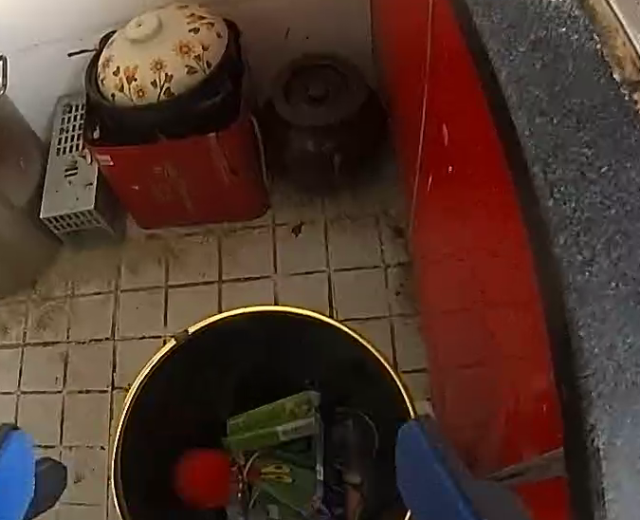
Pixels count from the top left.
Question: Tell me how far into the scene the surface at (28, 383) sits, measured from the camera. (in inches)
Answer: Estimated at 38.8 inches.

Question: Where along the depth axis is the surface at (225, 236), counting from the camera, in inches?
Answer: About 43.0 inches.

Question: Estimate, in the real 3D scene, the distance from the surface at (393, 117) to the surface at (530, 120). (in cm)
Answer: Best guess: 75.1 centimetres.

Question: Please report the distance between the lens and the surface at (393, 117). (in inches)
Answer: The surface at (393, 117) sits about 37.1 inches away.

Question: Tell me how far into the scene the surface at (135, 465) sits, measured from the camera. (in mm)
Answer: Around 454 millimetres.

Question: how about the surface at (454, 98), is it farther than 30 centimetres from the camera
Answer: yes

